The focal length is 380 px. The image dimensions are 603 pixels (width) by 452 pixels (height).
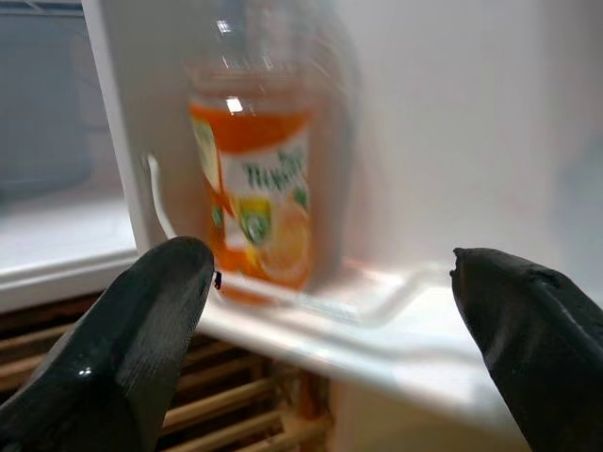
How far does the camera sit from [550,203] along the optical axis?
0.140 metres

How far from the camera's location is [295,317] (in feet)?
0.513

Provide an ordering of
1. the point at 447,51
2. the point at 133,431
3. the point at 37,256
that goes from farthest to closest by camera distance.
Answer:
the point at 37,256 → the point at 447,51 → the point at 133,431

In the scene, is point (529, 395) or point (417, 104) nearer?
point (529, 395)

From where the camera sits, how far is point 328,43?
0.160m

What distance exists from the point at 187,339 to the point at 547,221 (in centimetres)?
13.3

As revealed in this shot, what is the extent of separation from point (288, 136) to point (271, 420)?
36.2 cm

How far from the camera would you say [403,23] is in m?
0.145

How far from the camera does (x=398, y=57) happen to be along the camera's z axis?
150 millimetres

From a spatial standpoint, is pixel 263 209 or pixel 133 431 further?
pixel 263 209

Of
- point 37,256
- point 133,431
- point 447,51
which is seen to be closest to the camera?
point 133,431

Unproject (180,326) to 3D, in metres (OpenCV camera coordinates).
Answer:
(-0.026, 0.022, 0.081)

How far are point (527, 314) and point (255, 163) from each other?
0.371 ft

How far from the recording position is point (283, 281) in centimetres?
17.9

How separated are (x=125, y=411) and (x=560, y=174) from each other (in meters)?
0.150

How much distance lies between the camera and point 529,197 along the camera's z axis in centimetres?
14.2

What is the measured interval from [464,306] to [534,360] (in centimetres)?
2.8

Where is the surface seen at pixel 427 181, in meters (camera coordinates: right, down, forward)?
(0.053, -0.017, 0.160)

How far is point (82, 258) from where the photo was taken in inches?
11.69

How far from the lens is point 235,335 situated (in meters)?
0.154

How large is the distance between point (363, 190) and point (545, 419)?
0.389ft

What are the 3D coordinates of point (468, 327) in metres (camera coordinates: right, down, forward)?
(0.042, 0.027, 0.096)

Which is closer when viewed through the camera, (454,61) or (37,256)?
(454,61)
